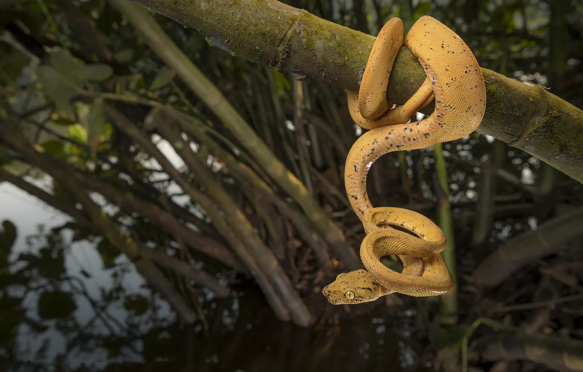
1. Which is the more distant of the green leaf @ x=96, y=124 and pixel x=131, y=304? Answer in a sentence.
It's pixel x=131, y=304.
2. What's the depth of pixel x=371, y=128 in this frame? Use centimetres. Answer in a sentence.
The camera is 53.2 centimeters from pixel x=371, y=128.
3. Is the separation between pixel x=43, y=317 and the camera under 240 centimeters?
Yes.
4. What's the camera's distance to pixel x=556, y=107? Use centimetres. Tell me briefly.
About 48.2 centimeters from the camera.
